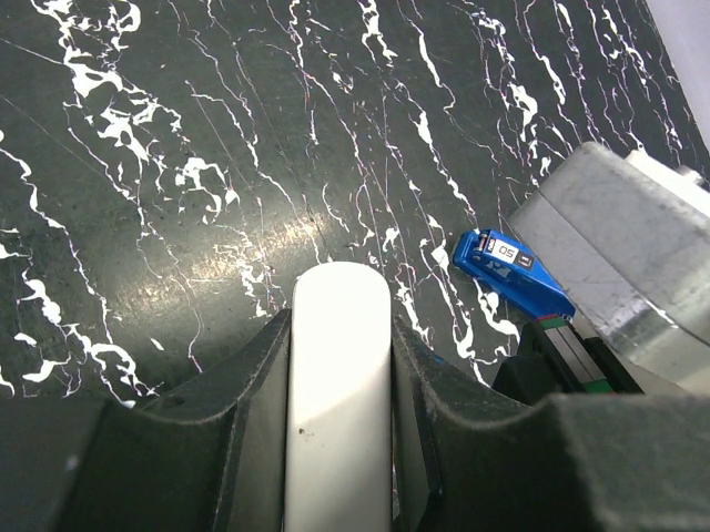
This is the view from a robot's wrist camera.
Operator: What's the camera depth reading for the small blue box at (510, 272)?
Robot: ~34.3 cm.
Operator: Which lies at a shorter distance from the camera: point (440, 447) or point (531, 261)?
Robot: Point (440, 447).
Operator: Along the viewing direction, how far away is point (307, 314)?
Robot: ~11.7 cm.
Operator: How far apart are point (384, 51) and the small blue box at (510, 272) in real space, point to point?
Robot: ~21.1 cm.
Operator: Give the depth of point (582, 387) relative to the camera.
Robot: ~11.0 cm.
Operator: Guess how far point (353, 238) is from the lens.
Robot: ~33.1 cm.
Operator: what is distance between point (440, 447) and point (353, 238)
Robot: ~26.8 cm.
